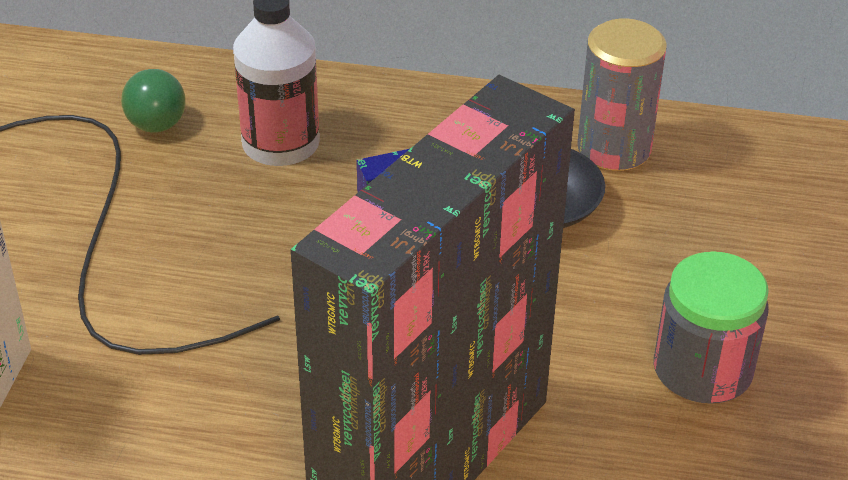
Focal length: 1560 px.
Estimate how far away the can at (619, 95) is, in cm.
136.4
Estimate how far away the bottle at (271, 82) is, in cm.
132.6
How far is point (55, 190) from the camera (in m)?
1.344
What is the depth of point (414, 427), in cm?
98.9
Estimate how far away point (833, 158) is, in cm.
138.6
